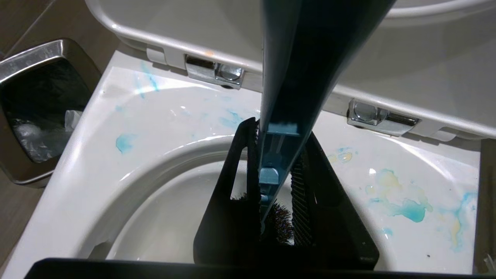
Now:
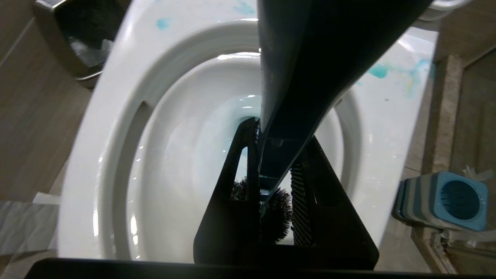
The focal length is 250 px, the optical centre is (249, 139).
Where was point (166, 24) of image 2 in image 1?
[129, 144]
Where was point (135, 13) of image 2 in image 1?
[86, 127]
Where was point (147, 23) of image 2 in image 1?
[102, 142]
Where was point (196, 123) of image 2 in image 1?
[172, 242]
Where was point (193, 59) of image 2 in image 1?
[166, 179]
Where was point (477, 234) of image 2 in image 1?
out of view
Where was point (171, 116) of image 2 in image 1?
[137, 247]
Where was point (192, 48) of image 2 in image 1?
[163, 171]
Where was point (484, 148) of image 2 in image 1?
out of view
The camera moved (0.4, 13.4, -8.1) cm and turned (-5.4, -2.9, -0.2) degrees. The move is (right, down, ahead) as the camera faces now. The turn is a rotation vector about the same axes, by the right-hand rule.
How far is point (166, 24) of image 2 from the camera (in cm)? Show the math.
Match in image 1: (129, 144)
Lens distortion: small
Corrected for the turn = (129, 144) rotated by (5.4, 2.9, 0.2) degrees = (144, 120)
Shift in y = 120 − 24 = 96 px
Pixels from centre = 120 − 139 = -19 px
Depth = (focal length × move down − pixels from centre × move ahead) / shift = (250 × 13.4 − (-19) × (-8.1)) / 96 = (3350 − 153.9) / 96 = 3196.1 / 96 = 33.3 cm
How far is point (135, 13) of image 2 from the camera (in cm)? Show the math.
Match in image 1: (86, 127)
Lens distortion: small
Corrected for the turn = (86, 127) rotated by (5.4, 2.9, 0.2) degrees = (102, 103)
Shift in y = 103 − 13 = 90 px
Pixels from centre = 103 − 139 = -36 px
Depth = (focal length × move down − pixels from centre × move ahead) / shift = (250 × 13.4 − (-36) × (-8.1)) / 90 = (3350 − 291.6) / 90 = 3058.4 / 90 = 34.0 cm
